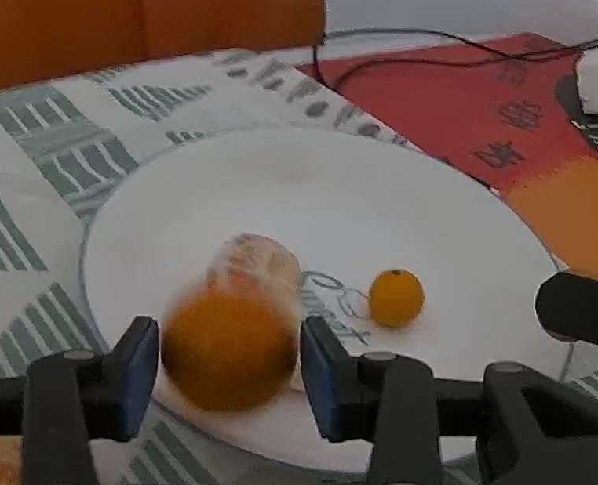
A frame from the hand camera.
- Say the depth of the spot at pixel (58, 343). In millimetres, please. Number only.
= 219
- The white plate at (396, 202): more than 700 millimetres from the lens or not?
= no
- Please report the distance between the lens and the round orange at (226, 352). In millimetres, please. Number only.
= 137
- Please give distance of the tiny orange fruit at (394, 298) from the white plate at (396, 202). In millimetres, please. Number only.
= 72
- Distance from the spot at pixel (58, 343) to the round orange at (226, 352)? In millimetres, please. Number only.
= 115
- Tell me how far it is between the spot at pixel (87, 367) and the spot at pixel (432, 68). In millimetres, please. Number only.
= 516
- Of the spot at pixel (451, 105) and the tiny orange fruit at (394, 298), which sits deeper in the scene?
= spot at pixel (451, 105)
